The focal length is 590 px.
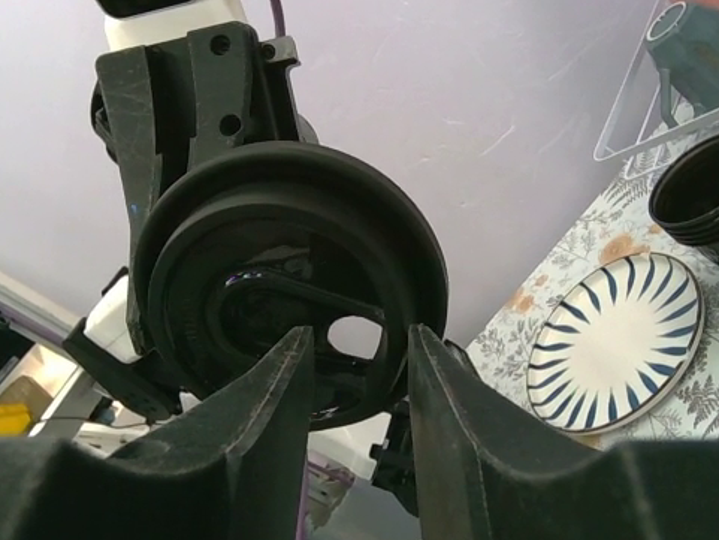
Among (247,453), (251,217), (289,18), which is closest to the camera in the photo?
(247,453)

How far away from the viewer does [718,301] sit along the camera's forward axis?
0.508 meters

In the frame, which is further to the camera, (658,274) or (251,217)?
(658,274)

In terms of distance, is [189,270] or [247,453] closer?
[247,453]

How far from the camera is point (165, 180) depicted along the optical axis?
20.9 centimetres

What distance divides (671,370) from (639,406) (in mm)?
42

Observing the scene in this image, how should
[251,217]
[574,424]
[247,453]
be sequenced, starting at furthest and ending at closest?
[574,424] → [251,217] → [247,453]

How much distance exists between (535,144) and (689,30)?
242 millimetres

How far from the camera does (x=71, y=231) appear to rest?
0.758 meters

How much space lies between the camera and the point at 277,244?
151 mm

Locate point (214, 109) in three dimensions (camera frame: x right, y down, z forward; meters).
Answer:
(-0.053, -0.058, 0.213)

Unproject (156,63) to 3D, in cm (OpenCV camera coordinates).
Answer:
(-7.9, -8.0, 22.8)

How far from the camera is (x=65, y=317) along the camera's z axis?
78.7cm

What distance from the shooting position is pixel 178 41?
0.769ft

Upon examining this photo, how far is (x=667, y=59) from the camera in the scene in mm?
594

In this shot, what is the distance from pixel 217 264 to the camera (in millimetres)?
155

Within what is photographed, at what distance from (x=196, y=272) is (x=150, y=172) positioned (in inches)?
2.75

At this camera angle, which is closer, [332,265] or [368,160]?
[332,265]

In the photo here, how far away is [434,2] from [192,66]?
1.929 ft

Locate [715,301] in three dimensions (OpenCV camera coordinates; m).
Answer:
(0.313, 0.028, 0.509)

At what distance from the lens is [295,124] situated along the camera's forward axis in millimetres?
248

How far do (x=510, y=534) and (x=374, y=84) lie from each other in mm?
743

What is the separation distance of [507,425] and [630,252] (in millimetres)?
634
